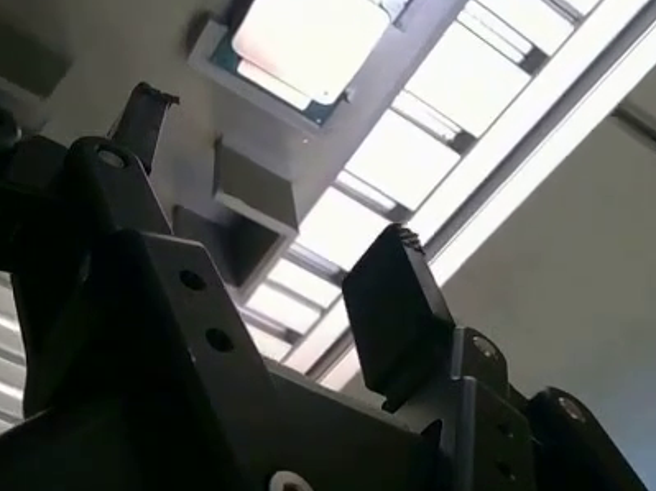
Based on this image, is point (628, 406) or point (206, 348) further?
point (628, 406)

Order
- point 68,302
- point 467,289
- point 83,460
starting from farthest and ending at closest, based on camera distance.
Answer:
1. point 467,289
2. point 68,302
3. point 83,460

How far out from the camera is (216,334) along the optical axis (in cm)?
7.9

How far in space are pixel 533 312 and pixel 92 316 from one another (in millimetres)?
1449

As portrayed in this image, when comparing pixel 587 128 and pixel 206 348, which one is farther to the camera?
pixel 587 128

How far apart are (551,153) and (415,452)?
209 millimetres

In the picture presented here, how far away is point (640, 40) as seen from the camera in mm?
251

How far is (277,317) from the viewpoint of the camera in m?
0.302

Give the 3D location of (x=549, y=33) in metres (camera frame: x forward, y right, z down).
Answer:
(0.245, 0.081, -0.078)

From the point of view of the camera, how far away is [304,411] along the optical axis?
0.085m

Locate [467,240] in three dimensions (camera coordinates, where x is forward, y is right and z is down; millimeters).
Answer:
(291, 60, -3)

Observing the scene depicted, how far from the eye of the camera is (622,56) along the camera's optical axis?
0.253 m

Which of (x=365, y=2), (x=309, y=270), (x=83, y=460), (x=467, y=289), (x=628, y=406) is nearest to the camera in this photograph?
(x=83, y=460)

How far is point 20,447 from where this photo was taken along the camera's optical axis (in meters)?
0.063

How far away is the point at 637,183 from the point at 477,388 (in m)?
1.321

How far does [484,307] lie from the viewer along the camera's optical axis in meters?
1.427

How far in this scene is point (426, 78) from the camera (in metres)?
0.247

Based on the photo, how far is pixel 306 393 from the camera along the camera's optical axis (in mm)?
88

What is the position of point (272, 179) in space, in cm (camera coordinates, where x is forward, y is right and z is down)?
(24.4, -2.1, -2.5)

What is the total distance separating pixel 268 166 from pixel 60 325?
16.8 centimetres

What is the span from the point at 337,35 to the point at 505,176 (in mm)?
103

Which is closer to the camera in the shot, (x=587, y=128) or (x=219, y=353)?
(x=219, y=353)

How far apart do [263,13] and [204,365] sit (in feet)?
0.523
